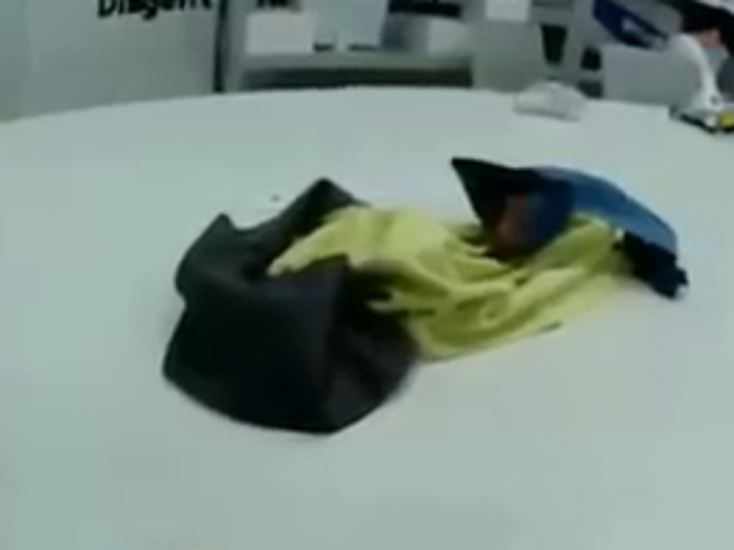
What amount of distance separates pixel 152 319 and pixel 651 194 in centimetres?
55.7

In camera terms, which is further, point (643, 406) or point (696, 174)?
point (696, 174)

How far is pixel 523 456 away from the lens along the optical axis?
9.86 inches

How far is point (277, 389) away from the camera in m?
0.27

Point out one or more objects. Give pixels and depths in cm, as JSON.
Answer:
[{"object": "white table", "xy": [570, 501], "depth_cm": 22.4}]

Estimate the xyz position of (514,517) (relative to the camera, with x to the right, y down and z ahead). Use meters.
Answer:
(0.055, 0.097, 0.217)

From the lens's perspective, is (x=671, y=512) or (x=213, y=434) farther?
(x=213, y=434)

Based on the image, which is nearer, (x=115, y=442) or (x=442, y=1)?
(x=115, y=442)

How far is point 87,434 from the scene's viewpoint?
0.847ft

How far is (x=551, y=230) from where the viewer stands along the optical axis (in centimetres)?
37.9

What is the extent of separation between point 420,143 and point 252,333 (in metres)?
0.53

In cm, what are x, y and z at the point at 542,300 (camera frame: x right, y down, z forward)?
(10.8, 1.5, 35.4)

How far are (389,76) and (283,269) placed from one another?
253.8 cm

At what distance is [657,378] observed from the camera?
303 millimetres

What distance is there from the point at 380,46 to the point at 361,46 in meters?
0.12

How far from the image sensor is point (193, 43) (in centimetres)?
246.9

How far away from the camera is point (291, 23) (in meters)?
2.05

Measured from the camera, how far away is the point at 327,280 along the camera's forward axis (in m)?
0.30
